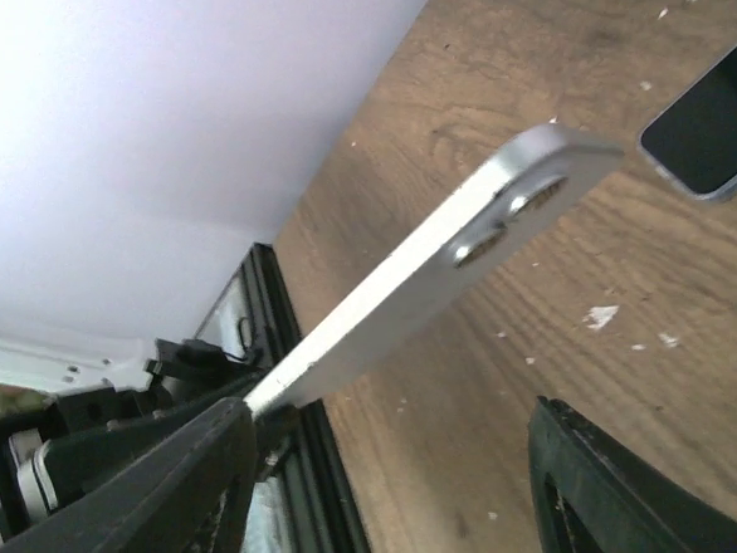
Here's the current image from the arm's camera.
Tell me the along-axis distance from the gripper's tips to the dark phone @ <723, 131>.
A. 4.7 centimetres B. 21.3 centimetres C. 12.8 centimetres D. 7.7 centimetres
B. 21.3 centimetres
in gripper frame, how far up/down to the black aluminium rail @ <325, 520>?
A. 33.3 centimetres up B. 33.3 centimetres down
B. 33.3 centimetres down
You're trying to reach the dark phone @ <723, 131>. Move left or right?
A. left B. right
B. right
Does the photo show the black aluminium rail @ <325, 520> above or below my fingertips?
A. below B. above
A. below
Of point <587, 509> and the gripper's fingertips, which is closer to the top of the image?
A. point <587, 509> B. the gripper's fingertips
B. the gripper's fingertips
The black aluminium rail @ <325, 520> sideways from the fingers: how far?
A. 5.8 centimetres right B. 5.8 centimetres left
B. 5.8 centimetres left
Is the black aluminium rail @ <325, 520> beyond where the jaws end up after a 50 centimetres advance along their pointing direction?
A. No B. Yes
A. No
